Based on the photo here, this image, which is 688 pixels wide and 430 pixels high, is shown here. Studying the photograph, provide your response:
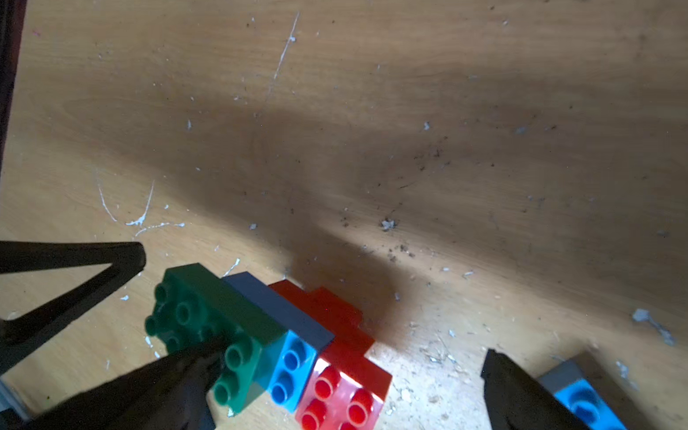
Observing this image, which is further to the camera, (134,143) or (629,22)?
(134,143)

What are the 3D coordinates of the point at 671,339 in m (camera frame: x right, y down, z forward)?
(0.134, 0.047, 0.127)

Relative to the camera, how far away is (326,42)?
0.190 meters

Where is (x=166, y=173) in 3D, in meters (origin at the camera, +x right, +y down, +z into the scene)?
(-0.154, -0.034, 0.251)

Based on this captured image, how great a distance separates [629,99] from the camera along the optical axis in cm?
13.2

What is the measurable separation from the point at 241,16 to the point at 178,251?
182 mm

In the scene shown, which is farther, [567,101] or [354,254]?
[354,254]

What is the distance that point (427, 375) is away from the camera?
0.165m

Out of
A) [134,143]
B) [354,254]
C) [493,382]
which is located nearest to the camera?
[493,382]

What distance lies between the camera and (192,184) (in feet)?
0.780

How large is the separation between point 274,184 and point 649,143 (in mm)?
195

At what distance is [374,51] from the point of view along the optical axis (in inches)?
6.99

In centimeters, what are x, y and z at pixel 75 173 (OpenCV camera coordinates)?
(-29.2, -4.2, 31.1)

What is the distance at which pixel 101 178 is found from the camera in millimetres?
290

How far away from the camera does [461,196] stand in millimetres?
159

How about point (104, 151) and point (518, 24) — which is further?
point (104, 151)

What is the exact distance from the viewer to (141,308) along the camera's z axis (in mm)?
263

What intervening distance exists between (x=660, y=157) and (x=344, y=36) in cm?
16.8

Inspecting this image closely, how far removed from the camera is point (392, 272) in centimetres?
17.3

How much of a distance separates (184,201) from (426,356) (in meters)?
0.210

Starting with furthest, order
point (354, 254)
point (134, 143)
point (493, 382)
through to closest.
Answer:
1. point (134, 143)
2. point (354, 254)
3. point (493, 382)

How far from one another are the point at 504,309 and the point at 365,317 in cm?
7.3

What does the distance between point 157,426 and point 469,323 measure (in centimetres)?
13.9
